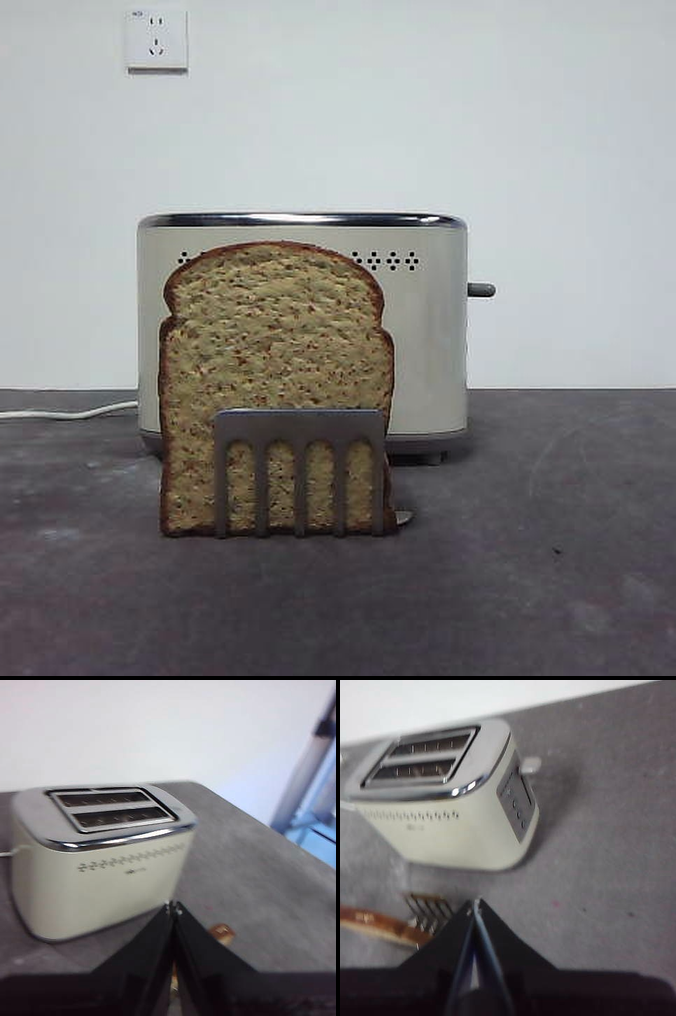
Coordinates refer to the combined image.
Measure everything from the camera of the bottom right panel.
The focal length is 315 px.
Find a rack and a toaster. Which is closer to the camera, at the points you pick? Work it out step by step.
Rack: pixel (429, 908), depth: about 47.6 cm
Toaster: pixel (448, 827), depth: about 40.9 cm
Comparison: 40.9 < 47.6
Closer: toaster
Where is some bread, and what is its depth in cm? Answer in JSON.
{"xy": [374, 923], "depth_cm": 33.7}
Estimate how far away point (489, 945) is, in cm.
9.1
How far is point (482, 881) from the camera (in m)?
0.494
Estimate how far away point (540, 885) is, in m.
0.450
